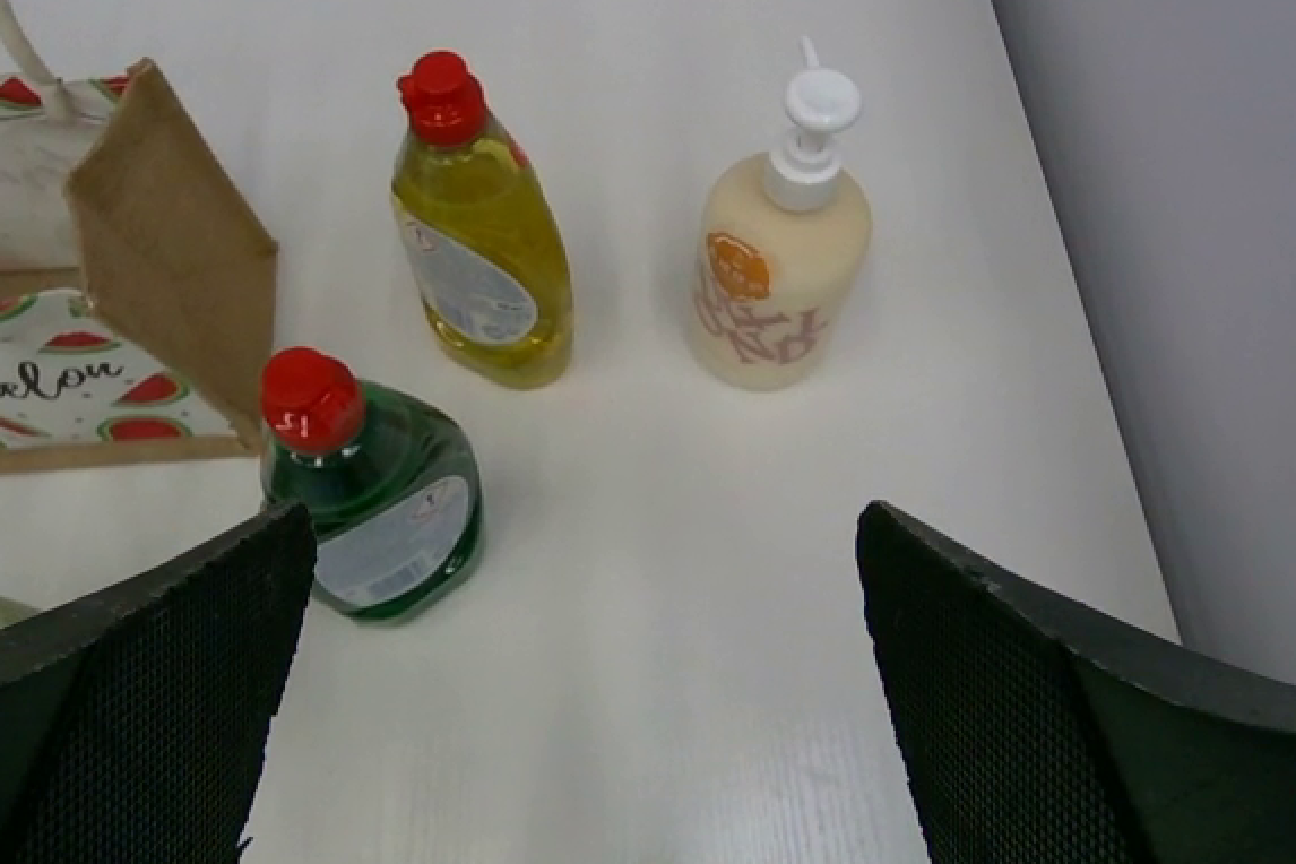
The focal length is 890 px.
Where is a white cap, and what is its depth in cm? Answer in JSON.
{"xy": [824, 100], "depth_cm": 33.3}
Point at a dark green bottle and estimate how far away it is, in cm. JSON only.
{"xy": [378, 462], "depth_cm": 30.5}
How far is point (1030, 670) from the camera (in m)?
0.09
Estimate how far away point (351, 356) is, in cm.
50.1
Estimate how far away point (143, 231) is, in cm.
38.9
